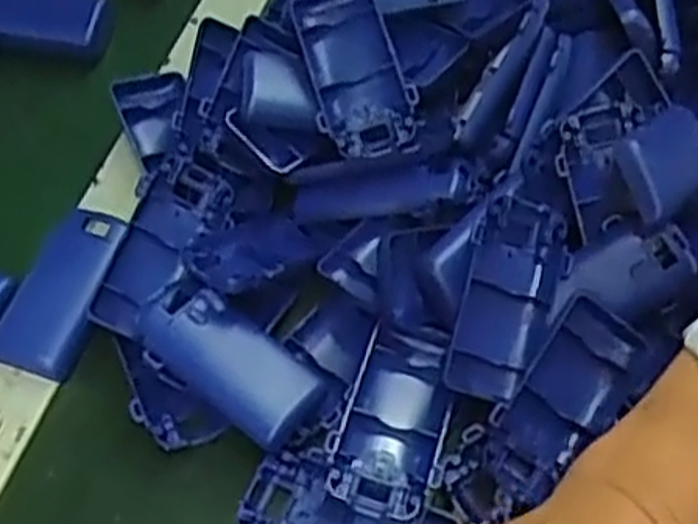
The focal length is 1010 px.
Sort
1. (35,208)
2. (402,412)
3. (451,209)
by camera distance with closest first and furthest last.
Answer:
(402,412) → (451,209) → (35,208)

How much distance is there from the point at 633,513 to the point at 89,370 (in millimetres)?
265

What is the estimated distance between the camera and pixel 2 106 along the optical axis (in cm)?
63.2

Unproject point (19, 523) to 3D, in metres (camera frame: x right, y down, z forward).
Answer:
(-0.148, 0.117, 0.461)

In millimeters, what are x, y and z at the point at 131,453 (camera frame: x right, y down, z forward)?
(-101, 88, 474)

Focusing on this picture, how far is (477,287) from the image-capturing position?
46.1cm

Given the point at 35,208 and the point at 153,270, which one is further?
the point at 35,208

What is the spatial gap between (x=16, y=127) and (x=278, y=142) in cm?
22.1

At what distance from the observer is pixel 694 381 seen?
1.239ft

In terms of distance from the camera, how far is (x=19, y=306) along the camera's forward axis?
50.2 centimetres

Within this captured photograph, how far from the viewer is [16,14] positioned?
1.967ft

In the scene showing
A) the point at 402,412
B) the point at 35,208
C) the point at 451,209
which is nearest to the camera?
the point at 402,412

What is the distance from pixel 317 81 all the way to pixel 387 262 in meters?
0.101

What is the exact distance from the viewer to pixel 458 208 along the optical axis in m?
0.506

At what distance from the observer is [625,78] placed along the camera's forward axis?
19.54 inches

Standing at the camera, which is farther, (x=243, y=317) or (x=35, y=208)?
(x=35, y=208)

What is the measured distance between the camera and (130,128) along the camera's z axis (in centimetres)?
54.7

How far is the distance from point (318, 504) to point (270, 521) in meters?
0.023

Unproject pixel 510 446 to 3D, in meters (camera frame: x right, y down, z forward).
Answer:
(0.070, 0.080, 0.441)

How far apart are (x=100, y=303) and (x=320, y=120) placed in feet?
0.453

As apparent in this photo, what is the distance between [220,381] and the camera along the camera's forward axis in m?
0.458

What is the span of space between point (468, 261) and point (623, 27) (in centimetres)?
15.8

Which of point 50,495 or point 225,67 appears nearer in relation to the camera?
point 50,495
